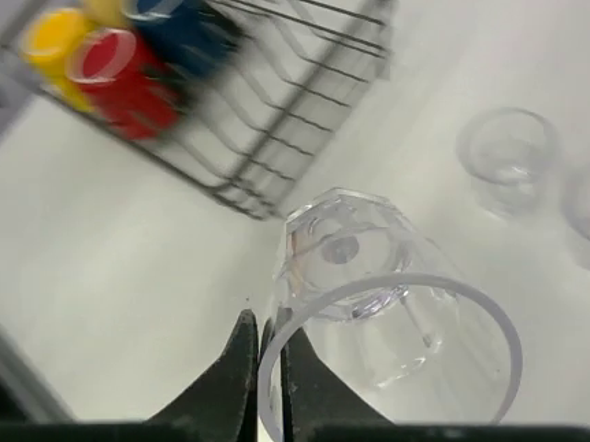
[request] Estimate the true distance between the red mug at (123,73) and pixel (106,28).
[reply] 0.12m.
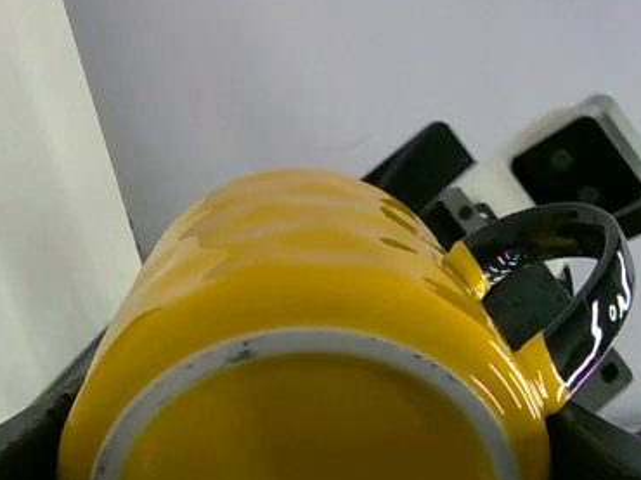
[request] Estimate the true distance between the yellow mug at (309,402) and pixel (513,451).
[reply] 0.03m.
